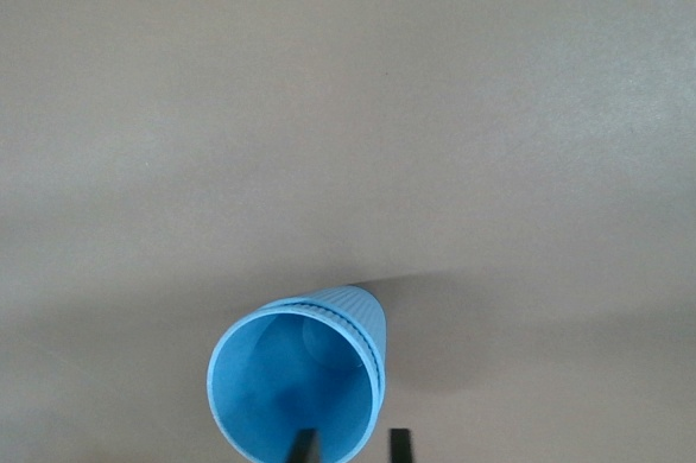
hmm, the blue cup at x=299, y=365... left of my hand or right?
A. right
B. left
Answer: B.
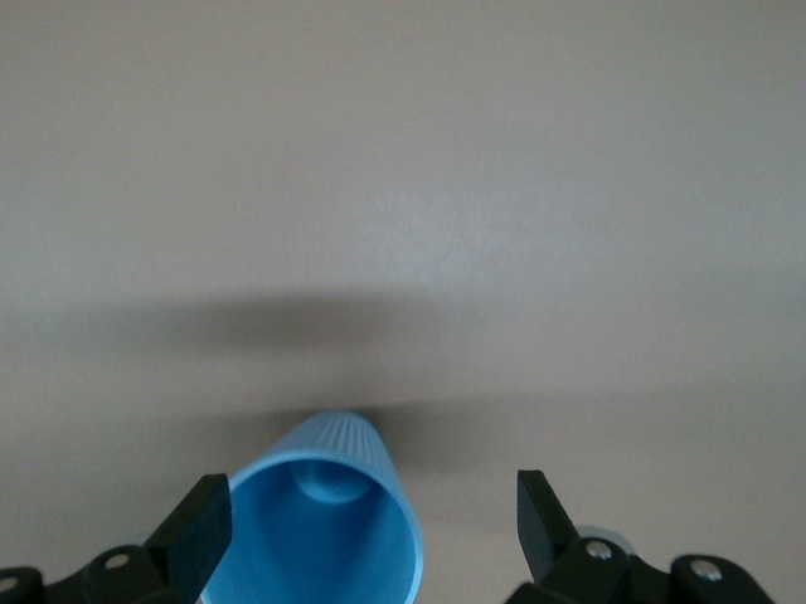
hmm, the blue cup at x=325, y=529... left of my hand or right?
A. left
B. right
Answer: A.
